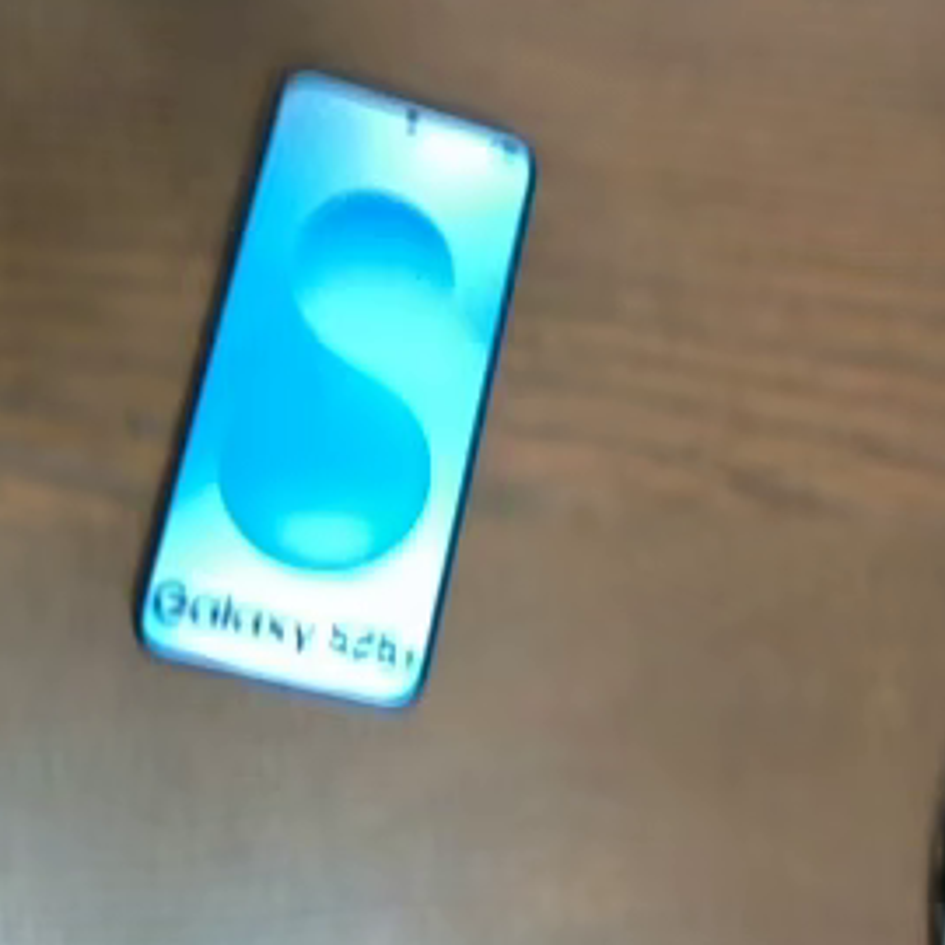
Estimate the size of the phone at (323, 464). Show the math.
Physical span: about 15.7 cm
Endpoints: (272, 679), (409, 104)
Span in the image = sqrt((409 - 272)^2 + (679 - 104)^2) = 591 px
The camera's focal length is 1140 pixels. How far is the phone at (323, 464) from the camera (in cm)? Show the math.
Depth = focal length * physical span / span in the image = 1140 * 15.7 / 591 = 30.3 cm
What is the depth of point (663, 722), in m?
0.316
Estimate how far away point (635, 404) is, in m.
0.327
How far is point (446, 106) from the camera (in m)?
0.325
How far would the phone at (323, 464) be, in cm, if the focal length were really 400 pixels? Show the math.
Depth = focal length * physical span / span in the image = 400 * 15.7 / 591 = 10.6 cm
